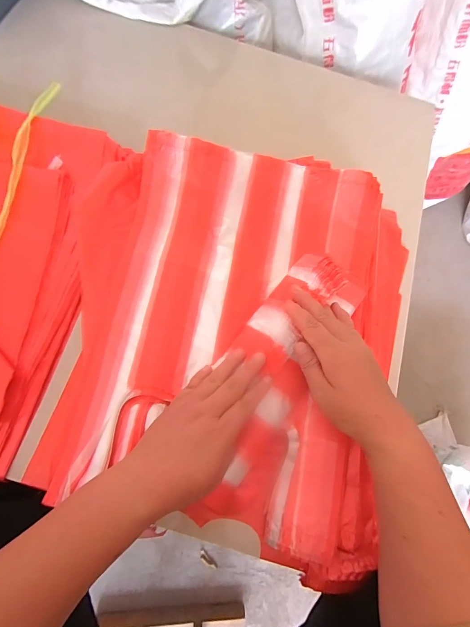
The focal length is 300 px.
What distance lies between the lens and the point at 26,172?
445 millimetres

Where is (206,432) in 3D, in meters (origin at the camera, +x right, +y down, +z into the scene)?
(-0.027, 0.114, 0.284)

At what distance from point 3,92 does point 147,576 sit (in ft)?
3.259

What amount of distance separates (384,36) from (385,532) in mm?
845

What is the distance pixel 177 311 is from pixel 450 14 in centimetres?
82.9

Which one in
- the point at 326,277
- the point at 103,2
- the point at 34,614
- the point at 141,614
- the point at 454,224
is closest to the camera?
the point at 34,614

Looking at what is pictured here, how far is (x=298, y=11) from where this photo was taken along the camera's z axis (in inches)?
24.58

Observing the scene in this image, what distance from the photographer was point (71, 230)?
43.4 centimetres

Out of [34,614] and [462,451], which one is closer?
[34,614]

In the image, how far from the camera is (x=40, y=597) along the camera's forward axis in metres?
0.217

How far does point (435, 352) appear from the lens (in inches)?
35.92

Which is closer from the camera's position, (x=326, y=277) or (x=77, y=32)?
(x=326, y=277)

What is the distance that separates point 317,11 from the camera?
24.43 inches

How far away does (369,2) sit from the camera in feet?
1.945

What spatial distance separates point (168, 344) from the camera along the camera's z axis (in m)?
0.366

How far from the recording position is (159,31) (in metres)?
0.605

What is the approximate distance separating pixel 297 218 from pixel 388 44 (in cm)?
51.1

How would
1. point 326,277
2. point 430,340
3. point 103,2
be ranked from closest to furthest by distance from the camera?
1. point 326,277
2. point 103,2
3. point 430,340

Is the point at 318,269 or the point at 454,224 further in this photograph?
the point at 454,224

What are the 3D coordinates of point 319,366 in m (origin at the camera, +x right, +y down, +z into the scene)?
(0.085, 0.054, 0.302)

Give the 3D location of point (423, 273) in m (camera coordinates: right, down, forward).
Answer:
(0.622, -0.130, 0.999)

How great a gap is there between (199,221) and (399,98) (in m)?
0.509

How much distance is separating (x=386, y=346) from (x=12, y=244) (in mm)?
536
